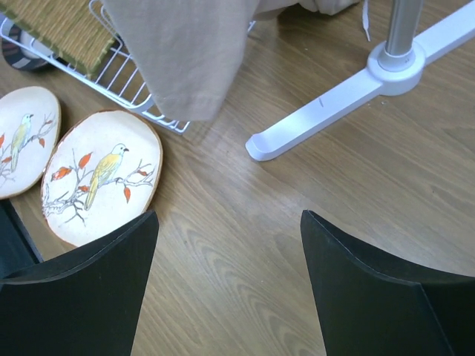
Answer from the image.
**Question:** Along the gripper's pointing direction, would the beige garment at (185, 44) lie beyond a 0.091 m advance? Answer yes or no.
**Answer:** yes

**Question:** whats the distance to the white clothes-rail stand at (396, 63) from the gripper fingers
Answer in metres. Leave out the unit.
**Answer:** 0.264

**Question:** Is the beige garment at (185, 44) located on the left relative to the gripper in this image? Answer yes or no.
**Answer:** yes

